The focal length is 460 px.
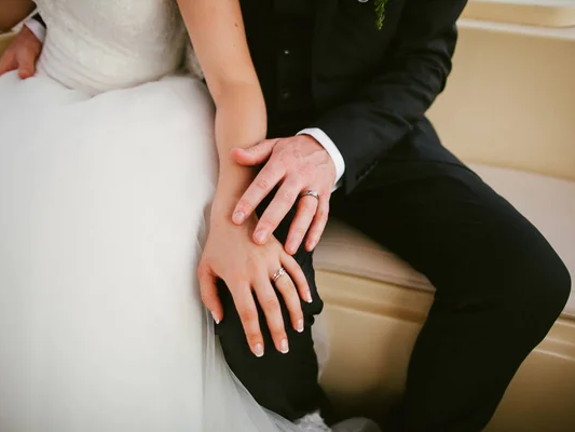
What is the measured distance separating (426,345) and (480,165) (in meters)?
0.56

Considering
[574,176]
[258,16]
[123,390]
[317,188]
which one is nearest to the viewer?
[123,390]

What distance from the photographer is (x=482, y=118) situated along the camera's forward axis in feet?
3.68

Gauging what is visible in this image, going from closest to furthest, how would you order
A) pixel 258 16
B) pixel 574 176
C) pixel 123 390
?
pixel 123 390 → pixel 258 16 → pixel 574 176

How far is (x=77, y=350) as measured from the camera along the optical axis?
0.52 meters

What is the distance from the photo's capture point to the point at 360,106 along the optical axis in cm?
74

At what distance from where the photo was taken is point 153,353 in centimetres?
55

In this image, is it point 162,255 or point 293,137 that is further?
point 293,137

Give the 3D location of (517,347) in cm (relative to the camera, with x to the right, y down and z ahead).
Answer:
(34, 19, 68)

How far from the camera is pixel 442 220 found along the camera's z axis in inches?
28.8

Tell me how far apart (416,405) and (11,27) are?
1.09 metres

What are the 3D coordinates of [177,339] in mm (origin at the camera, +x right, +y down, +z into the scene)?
(-133, 149, 559)

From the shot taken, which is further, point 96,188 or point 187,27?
point 187,27

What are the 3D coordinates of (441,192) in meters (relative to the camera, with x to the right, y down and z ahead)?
(0.25, -0.04, 0.75)

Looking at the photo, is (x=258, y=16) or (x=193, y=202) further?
(x=258, y=16)

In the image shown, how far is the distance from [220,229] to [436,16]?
1.70 ft

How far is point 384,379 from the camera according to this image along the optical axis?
0.84 m

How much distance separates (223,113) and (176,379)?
1.22 ft

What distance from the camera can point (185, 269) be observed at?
58 centimetres

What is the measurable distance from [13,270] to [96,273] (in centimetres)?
9

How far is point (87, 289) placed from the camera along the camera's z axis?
1.77 feet

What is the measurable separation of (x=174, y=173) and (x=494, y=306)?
0.50 m

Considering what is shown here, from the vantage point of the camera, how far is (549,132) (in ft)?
3.56
